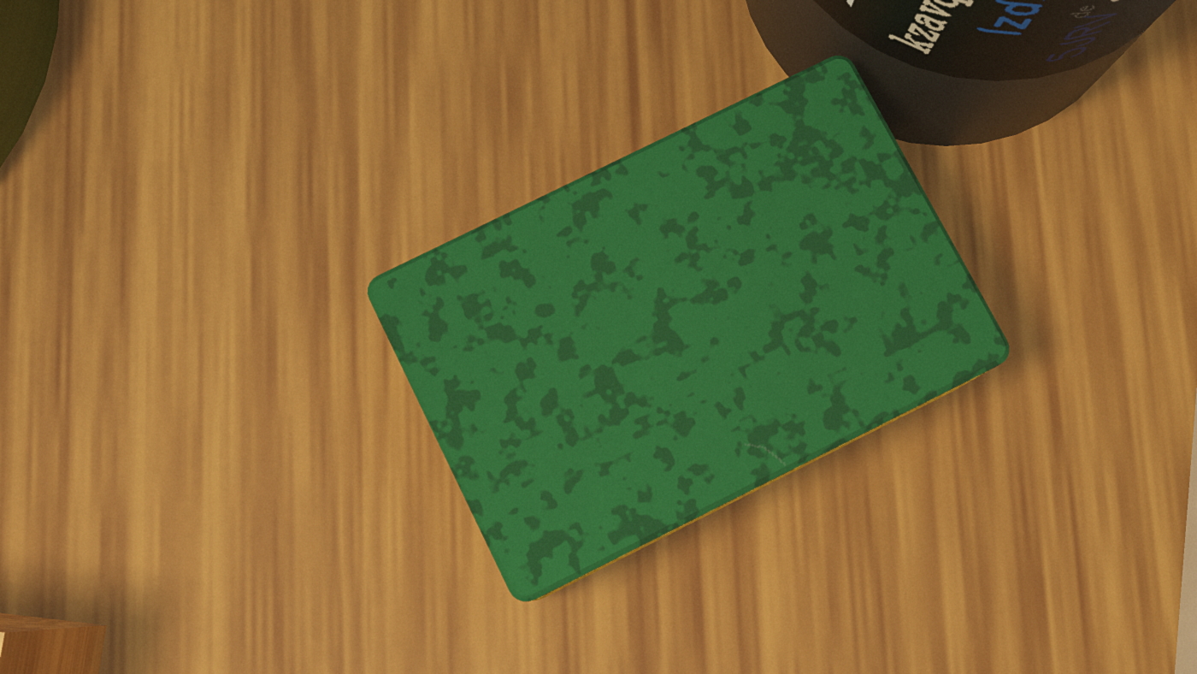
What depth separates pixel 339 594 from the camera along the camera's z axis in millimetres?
290

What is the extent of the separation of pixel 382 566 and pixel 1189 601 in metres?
0.161

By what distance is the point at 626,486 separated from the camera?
0.255 m

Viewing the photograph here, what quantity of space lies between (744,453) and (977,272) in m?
0.078

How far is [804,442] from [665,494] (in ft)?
0.087

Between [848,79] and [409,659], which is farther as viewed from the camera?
[409,659]

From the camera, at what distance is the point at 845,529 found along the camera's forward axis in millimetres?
292

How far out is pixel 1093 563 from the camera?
0.291m

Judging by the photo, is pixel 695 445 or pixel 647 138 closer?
pixel 695 445

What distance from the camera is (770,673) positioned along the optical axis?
0.287 m

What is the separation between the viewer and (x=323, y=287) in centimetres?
30.1

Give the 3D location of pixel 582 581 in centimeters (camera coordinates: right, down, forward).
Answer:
(-0.3, 4.9, 29.1)

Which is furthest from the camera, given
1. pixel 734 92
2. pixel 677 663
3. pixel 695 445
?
pixel 734 92

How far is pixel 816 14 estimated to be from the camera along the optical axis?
10.77 inches

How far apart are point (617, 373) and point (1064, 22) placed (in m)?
0.097

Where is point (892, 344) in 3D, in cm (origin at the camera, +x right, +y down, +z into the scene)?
(5.3, 0.1, 25.9)

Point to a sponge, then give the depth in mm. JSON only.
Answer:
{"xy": [685, 327], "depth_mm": 260}

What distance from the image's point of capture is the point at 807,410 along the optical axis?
0.843 ft
